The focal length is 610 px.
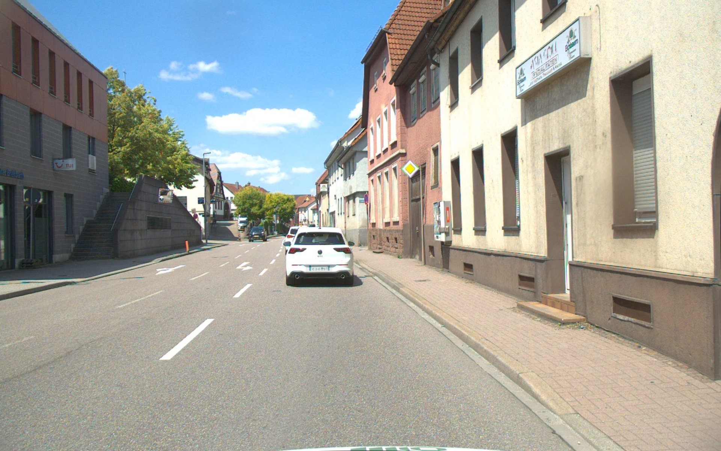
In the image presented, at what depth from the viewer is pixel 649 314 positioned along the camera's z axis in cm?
657

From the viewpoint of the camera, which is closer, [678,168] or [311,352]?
[678,168]

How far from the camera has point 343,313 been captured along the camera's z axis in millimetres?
10583

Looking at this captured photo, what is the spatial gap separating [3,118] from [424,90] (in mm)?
14977

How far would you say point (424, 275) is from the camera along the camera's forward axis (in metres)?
16.2

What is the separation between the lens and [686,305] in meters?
5.85

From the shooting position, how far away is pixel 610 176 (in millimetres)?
7439

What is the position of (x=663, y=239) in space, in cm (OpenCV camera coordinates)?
(309, 17, 631)

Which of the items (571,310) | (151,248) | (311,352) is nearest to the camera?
(311,352)

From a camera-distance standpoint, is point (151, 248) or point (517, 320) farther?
point (151, 248)

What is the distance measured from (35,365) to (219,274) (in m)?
13.0

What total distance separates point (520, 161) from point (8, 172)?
62.9 feet

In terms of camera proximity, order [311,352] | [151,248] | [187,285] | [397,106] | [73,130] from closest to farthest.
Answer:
[311,352] → [187,285] → [397,106] → [73,130] → [151,248]

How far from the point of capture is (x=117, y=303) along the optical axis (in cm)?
1273

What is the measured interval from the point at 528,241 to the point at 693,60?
4898 millimetres

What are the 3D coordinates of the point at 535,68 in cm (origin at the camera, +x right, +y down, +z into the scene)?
(263, -226, 942)

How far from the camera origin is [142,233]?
108ft

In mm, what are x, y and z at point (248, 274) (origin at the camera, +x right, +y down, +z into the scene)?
(-3725, 1607, 19225)

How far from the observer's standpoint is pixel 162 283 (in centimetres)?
1737

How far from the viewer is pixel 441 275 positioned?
1578cm

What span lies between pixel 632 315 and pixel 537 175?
11.3 ft

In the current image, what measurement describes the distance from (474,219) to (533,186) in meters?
3.80

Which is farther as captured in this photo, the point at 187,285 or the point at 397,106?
the point at 397,106
